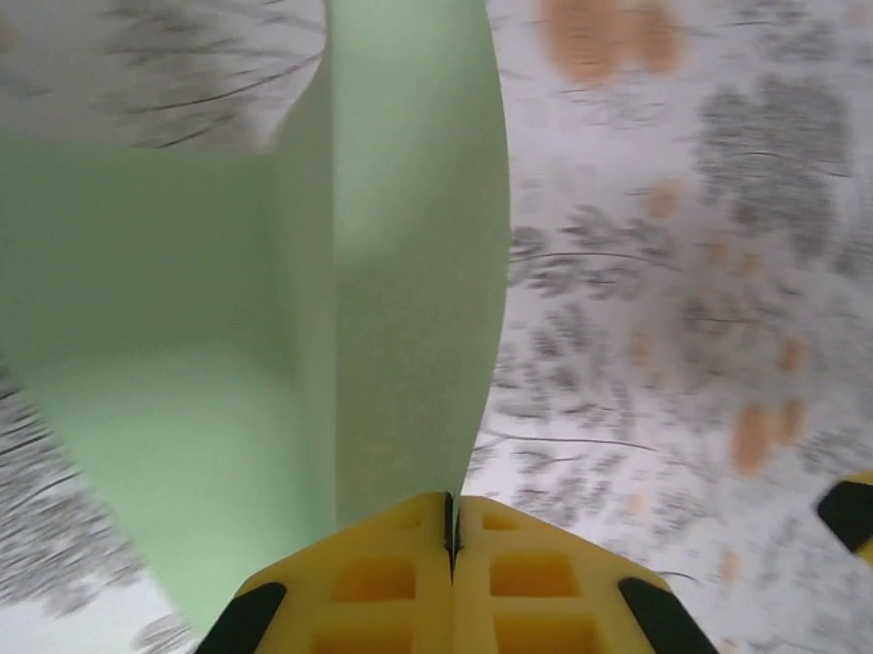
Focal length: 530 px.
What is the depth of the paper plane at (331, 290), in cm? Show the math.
Physical size ≈ 11.2 cm
Opposite edges: (42, 406), (508, 220)
Size in the image = √((508 − 42)² + (406 − 220)²) = 502 px
Distance from the camera = focal length × physical size ÷ size in the image = 530 × 11.2 ÷ 502 = 11.8 cm
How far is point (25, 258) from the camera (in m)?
0.113
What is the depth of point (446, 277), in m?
0.114
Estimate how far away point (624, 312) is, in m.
0.218
